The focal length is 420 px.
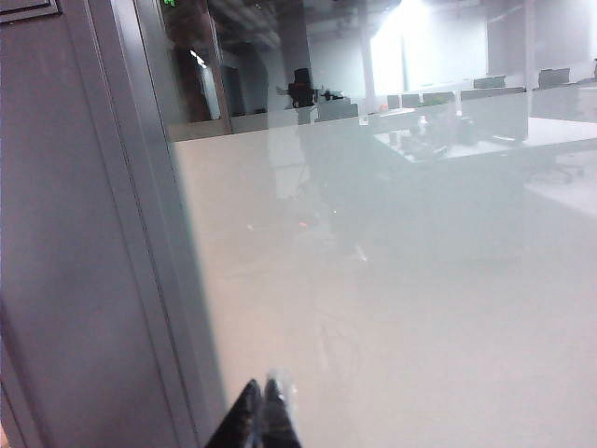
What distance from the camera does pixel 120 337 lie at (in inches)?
22.85

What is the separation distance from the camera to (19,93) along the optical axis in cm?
49.4

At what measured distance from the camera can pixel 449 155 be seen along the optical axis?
1.665ft

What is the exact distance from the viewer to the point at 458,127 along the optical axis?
0.50 metres

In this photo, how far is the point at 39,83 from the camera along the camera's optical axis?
490 mm

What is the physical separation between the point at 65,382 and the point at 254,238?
344 millimetres

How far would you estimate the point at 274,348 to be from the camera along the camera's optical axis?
590mm

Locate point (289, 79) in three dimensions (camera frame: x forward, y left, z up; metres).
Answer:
(0.514, 0.017, 0.173)

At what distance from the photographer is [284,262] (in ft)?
1.84

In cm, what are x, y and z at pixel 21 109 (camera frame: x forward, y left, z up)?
(50.0, 33.1, 13.3)

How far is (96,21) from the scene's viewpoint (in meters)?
0.47

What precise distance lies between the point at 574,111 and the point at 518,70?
0.259 ft

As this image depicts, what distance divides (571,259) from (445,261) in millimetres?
148

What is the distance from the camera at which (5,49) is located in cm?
48.0

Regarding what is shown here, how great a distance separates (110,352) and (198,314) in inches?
5.25

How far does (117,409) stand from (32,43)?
0.49m

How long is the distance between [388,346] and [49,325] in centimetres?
46.0

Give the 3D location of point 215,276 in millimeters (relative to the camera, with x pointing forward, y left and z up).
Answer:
(574, 120, -73)
